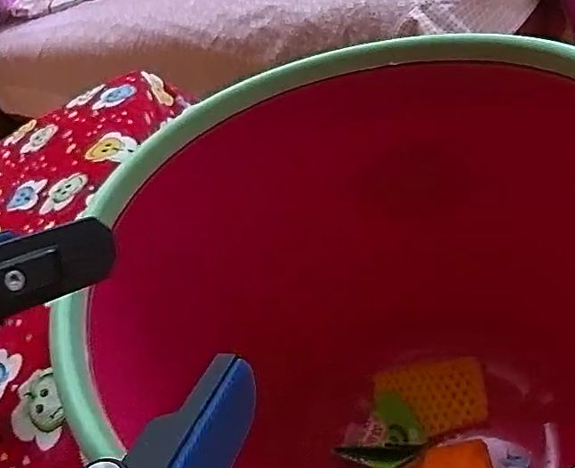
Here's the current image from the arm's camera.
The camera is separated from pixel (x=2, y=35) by 1575 millimeters.
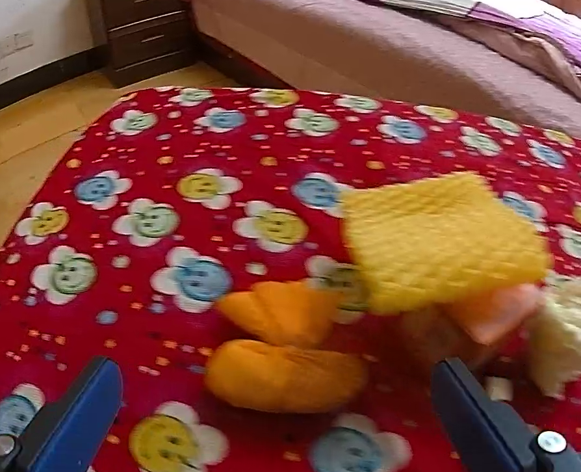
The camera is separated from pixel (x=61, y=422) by 72 millimeters.
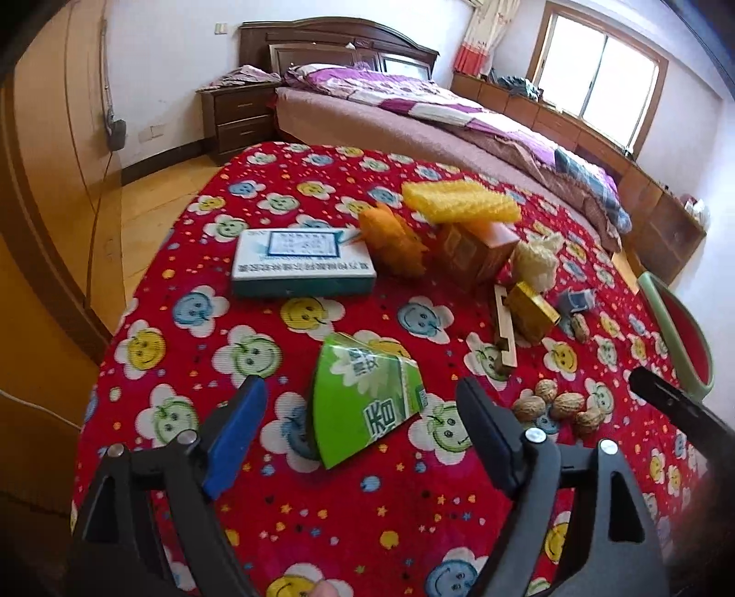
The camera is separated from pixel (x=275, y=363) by 147 millimeters.
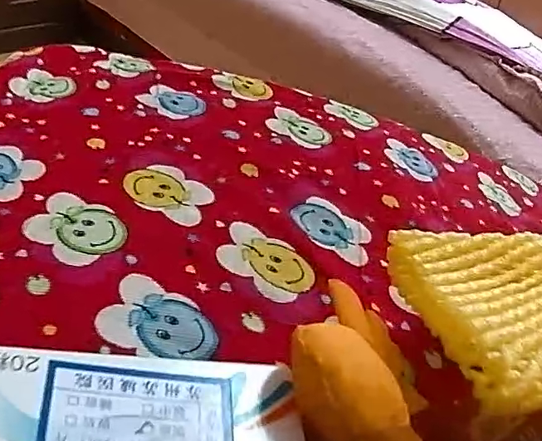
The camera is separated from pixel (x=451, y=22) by 1022 millimeters.
